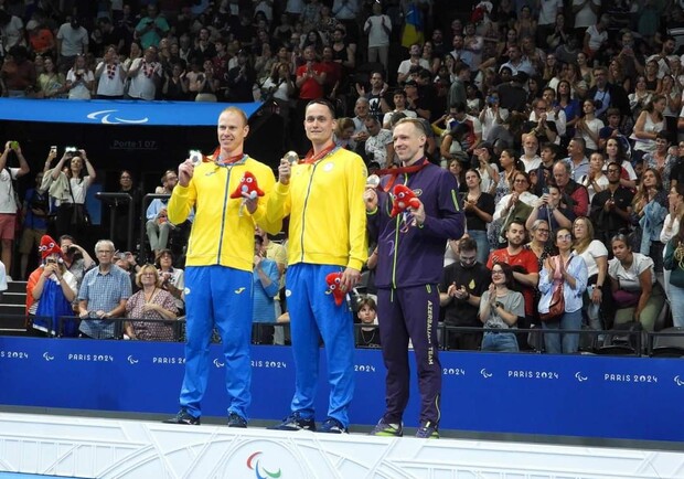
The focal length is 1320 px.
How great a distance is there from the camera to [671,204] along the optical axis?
1212 centimetres

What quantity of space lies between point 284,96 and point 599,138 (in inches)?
202

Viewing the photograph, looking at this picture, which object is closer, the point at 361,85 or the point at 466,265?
the point at 466,265

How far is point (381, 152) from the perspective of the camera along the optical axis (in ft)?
51.1

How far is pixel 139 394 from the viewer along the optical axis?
12359mm

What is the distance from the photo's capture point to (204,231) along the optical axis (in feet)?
26.2

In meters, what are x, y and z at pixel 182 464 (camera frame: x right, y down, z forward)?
(-0.87, 1.22, 7.14)

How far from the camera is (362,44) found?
2012cm

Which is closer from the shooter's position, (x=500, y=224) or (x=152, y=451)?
(x=152, y=451)

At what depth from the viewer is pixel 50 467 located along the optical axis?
736 cm

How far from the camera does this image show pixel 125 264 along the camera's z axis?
13.9 meters

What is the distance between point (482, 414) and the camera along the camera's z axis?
11211 millimetres

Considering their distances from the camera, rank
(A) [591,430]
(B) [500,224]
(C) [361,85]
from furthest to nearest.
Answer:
1. (C) [361,85]
2. (B) [500,224]
3. (A) [591,430]

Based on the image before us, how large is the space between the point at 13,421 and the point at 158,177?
12.8 meters

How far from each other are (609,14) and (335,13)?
428 centimetres

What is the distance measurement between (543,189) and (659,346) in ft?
9.43

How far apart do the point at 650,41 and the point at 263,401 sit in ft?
29.9

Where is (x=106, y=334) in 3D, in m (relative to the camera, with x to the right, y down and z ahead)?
(-2.26, 0.92, 12.62)

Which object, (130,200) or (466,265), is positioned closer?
(466,265)

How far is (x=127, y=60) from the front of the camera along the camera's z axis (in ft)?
63.4

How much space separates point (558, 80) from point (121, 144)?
270 inches

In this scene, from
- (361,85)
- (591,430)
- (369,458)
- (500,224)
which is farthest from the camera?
(361,85)

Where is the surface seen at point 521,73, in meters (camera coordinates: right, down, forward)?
(2.31, -2.14, 16.97)
